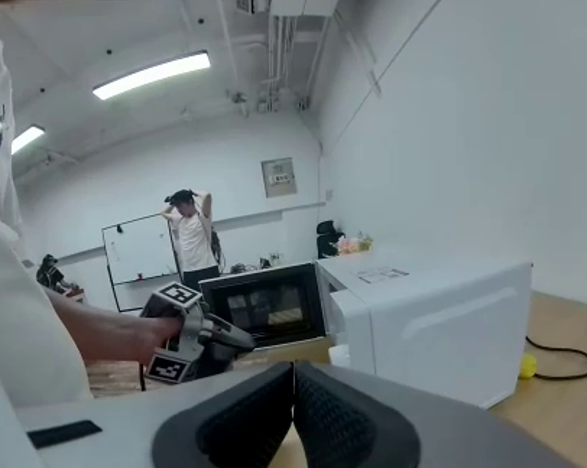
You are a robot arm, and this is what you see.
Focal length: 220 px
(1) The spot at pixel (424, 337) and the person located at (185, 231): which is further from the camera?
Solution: the person located at (185, 231)
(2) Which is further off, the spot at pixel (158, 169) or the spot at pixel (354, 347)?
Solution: the spot at pixel (158, 169)
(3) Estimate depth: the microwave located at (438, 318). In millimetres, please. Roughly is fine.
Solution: ~210 mm
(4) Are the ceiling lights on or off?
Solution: They are on
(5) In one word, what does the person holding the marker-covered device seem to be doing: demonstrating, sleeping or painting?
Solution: Demonstrating
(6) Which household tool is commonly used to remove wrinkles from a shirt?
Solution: A clothes iron
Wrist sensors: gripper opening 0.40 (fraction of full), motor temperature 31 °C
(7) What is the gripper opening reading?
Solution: 0.40 of full opening
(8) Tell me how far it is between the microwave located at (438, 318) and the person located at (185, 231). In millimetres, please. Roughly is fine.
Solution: ~2092 mm
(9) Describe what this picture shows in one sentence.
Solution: A hand holding a gripper device with black-and-white markers is near an open white microwave, while someone in a white top stands by a whiteboard in the background.
